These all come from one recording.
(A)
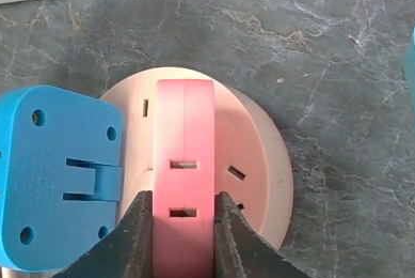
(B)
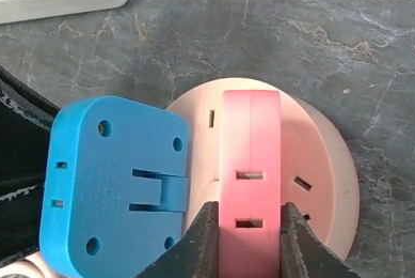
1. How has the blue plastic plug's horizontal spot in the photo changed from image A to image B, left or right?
right
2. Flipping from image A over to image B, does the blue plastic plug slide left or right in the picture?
right
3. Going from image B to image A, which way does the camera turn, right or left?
right
